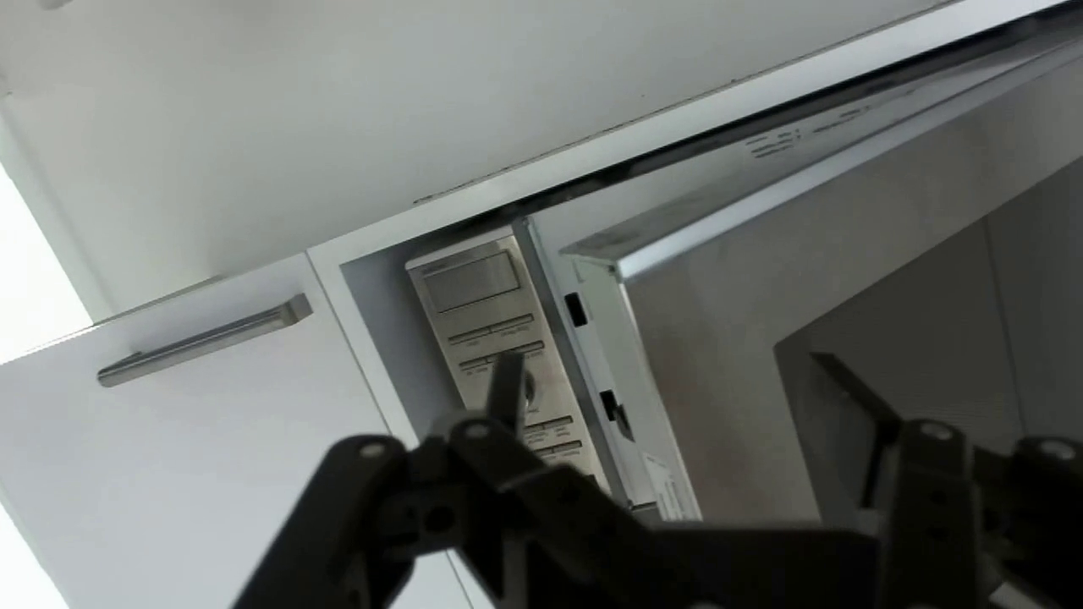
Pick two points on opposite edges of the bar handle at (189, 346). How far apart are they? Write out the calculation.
True span: about 17.4 cm
Edges: (97, 380), (309, 304)
Span in pixels = sqrt((309 - 97)^2 + (380 - 304)^2) = 225 px
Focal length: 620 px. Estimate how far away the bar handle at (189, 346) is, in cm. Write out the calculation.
Depth = focal length * true span / span in pixels = 620 * 17.4 / 225 = 47.9 cm
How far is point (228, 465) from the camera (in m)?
0.526
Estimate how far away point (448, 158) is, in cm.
78.8
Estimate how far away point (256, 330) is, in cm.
43.2
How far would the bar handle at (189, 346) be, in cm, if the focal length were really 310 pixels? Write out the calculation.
Depth = focal length * true span / span in pixels = 310 * 17.4 / 225 = 24.0 cm
